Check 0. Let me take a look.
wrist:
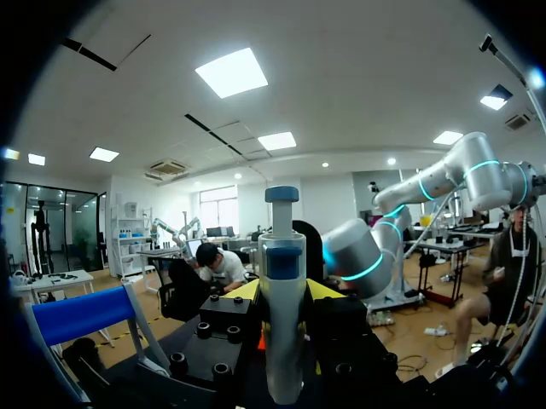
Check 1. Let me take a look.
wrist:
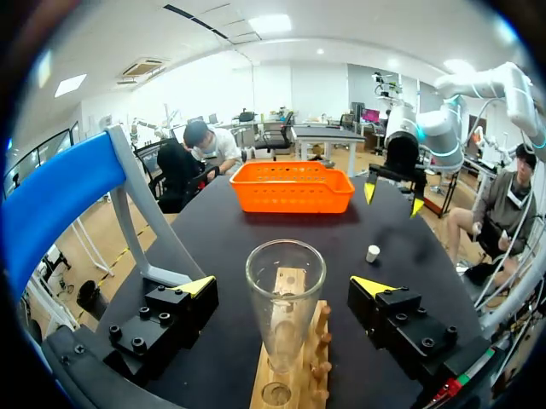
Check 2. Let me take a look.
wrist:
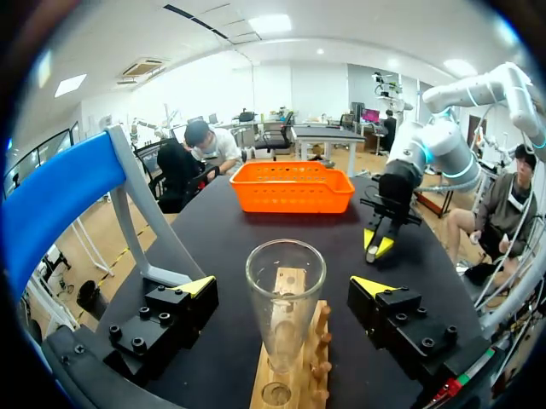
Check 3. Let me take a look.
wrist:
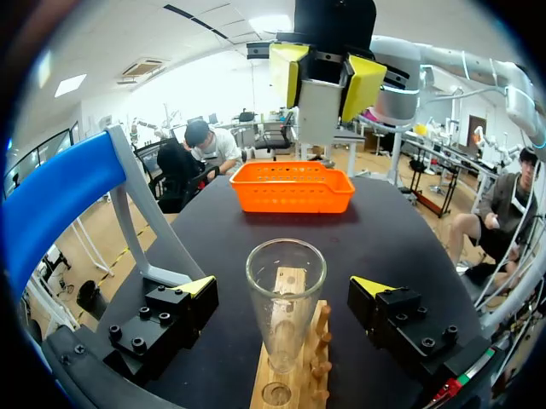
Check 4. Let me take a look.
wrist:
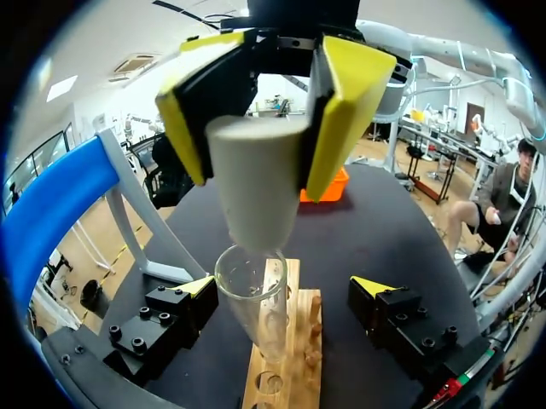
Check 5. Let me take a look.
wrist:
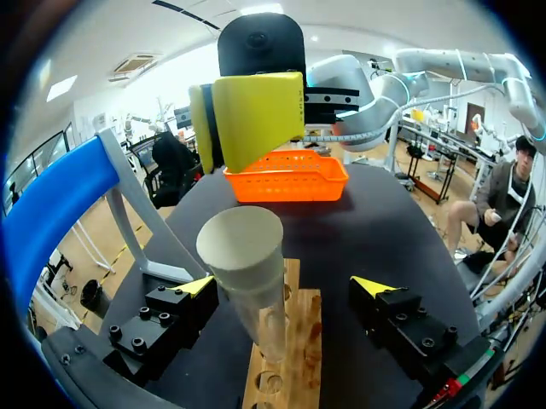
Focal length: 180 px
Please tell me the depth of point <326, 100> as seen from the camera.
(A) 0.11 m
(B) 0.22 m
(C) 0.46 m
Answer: (A) 0.11 m
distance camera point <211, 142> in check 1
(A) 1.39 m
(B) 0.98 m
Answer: (A) 1.39 m
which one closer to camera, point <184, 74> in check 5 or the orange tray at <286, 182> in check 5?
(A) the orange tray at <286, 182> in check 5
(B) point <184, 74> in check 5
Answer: (A) the orange tray at <286, 182> in check 5
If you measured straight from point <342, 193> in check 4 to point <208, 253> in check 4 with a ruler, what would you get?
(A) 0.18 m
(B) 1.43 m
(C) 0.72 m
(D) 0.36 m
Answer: (D) 0.36 m
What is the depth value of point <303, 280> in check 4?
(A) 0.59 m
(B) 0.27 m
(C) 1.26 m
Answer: (B) 0.27 m
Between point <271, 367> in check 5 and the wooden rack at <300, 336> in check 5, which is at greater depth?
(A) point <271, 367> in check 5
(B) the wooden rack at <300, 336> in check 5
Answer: (B) the wooden rack at <300, 336> in check 5
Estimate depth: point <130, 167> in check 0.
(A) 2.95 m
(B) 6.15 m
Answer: (A) 2.95 m
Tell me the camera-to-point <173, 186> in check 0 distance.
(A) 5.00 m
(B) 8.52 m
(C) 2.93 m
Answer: (A) 5.00 m
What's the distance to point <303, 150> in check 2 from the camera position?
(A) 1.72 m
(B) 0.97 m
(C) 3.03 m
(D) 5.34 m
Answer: (A) 1.72 m
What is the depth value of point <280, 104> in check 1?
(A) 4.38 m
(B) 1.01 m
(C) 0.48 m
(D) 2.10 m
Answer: (A) 4.38 m
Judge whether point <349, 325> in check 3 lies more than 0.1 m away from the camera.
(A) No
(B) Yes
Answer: (B) Yes
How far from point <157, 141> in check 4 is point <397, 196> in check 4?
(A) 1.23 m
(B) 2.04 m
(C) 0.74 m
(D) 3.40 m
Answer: (A) 1.23 m
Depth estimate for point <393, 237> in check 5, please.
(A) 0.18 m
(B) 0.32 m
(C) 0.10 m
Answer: (B) 0.32 m
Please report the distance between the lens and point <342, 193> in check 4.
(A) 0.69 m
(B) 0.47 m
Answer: (B) 0.47 m
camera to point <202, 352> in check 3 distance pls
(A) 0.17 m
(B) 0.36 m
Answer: (A) 0.17 m
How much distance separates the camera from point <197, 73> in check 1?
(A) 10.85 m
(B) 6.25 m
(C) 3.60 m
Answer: (C) 3.60 m
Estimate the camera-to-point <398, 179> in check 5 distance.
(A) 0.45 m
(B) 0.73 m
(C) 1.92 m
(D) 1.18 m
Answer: (C) 1.92 m
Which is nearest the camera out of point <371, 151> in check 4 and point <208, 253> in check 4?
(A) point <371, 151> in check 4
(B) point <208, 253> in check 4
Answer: (B) point <208, 253> in check 4
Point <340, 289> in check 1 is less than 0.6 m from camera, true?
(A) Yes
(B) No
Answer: (A) Yes
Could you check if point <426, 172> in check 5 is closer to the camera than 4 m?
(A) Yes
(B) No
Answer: (A) Yes
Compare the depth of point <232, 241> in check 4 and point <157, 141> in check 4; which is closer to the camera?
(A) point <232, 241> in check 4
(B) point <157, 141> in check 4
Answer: (A) point <232, 241> in check 4
